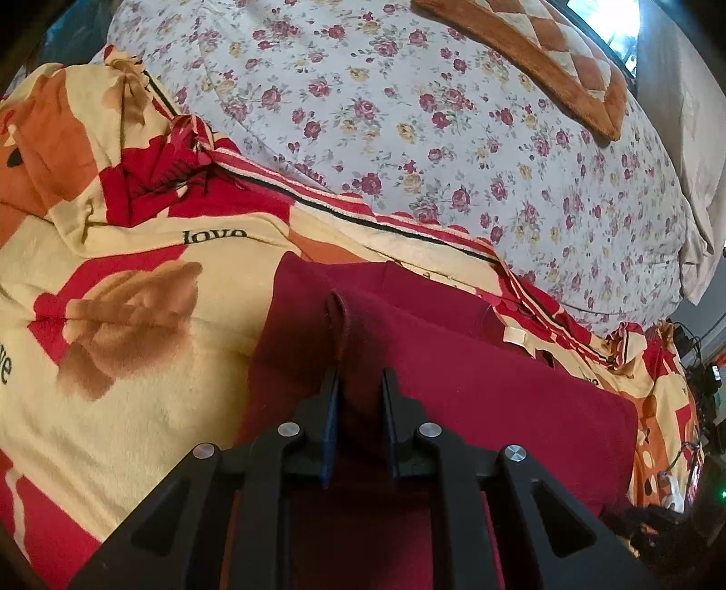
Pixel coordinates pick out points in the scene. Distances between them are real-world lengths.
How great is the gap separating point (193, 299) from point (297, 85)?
27.9 cm

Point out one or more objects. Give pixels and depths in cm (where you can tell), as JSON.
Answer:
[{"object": "dark red garment", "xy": [477, 377], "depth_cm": 14.8}, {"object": "white floral quilt", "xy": [454, 136], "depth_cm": 28.4}, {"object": "brown checked cushion", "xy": [545, 50]}]

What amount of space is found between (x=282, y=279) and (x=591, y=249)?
0.494 meters

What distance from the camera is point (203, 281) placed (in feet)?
0.517

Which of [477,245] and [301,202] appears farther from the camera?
[477,245]

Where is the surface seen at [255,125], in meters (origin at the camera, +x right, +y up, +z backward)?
(-0.125, 0.207, -0.256)

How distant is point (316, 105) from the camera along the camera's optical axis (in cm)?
26.1

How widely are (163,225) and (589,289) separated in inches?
24.05

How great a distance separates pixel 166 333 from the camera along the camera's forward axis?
4.90 inches

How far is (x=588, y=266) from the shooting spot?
364 millimetres

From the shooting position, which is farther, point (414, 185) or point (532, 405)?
point (414, 185)

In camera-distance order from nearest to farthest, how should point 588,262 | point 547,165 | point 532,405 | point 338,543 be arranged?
1. point 338,543
2. point 532,405
3. point 547,165
4. point 588,262

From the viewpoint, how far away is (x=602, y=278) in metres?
0.377

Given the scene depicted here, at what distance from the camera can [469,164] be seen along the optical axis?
0.974 ft

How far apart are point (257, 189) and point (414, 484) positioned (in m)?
0.283

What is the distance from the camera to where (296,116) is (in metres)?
0.261

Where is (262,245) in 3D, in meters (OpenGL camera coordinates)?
(-0.082, 0.048, -0.214)

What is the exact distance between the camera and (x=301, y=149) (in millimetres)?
275
